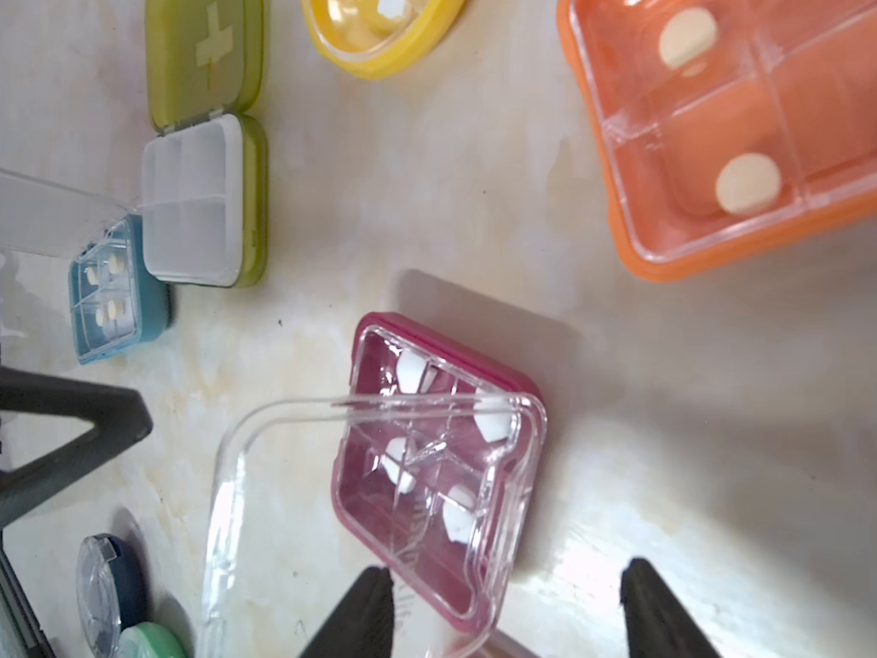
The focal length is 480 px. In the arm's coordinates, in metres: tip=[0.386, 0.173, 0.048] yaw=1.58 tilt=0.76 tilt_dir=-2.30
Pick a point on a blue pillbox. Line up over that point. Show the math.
Blue pillbox: pixel (103, 291)
Going straight down, the gripper lands at: (597, 532)
Gap right in the image ≈ -0.317 m
Gap up in the image ≈ 0.069 m
Image right, in the arm's axes = (cos(yaw), sin(yaw)) = (cos(1.58), sin(1.58)) = (-0.009, 1.000)
Image up, in the arm's axes = (-sin(yaw), cos(yaw)) = (-1.000, -0.009)
Move = gap right · image right + gap up · image up = -0.317 · (-0.009, 1.000) + 0.069 · (-1.000, -0.009) = (-0.066, -0.318) m
Target = tip + move = (0.386, 0.173) + (-0.066, -0.318) = (0.320, -0.145) m
Distance to move = √((-0.066)² + (-0.318)²) = 0.325 m
Lined up before moving (within 0.02 m)? 0.325 ≥ 0.02, so no
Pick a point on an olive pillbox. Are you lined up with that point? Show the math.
Olive pillbox: pixel (207, 201)
Going straight down, the gripper lands at: (597, 532)
Gap right in the image ≈ -0.177 m
Gap up in the image ≈ 0.101 m
Image right, in the arm's axes = (cos(yaw), sin(yaw)) = (cos(1.58), sin(1.58)) = (-0.009, 1.000)
Image up, in the arm's axes = (-sin(yaw), cos(yaw)) = (-1.000, -0.009)
Move = gap right · image right + gap up · image up = -0.177 · (-0.009, 1.000) + 0.101 · (-1.000, -0.009) = (-0.099, -0.178) m
Target = tip + move = (0.386, 0.173) + (-0.099, -0.178) = (0.287, -0.005) m
Distance to move = √((-0.099)² + (-0.178)²) = 0.204 m
Lined up (within 0.02 m)? 0.204 ≥ 0.02, so no
